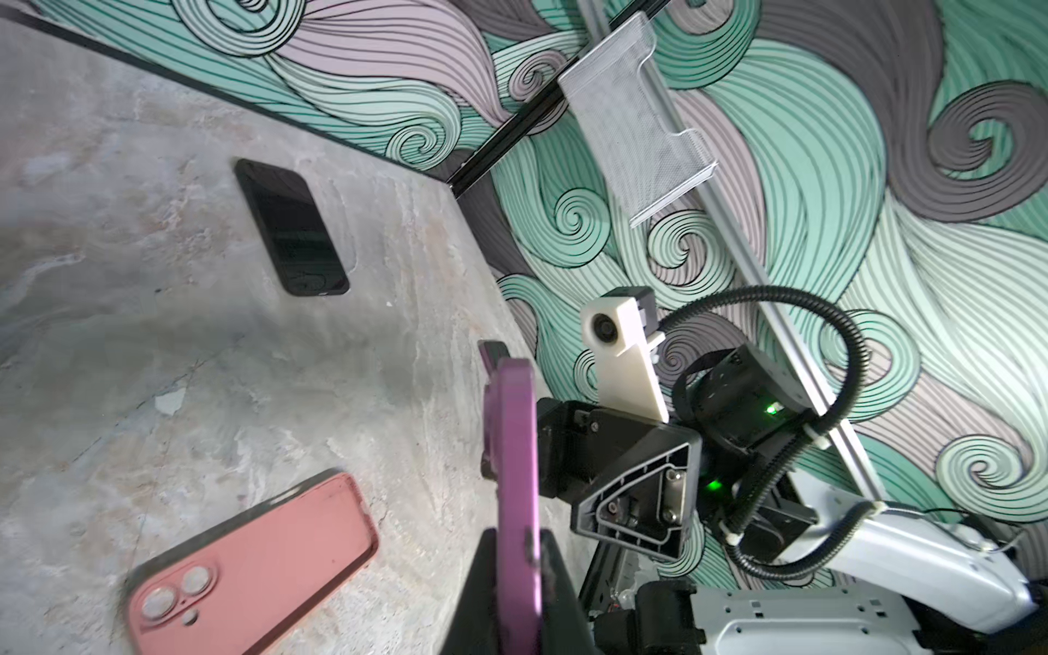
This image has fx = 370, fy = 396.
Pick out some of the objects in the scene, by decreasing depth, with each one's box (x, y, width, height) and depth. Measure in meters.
- black smartphone: [234, 159, 116, 137], 0.396 m
- pink phone case: [126, 470, 252, 185], 0.243 m

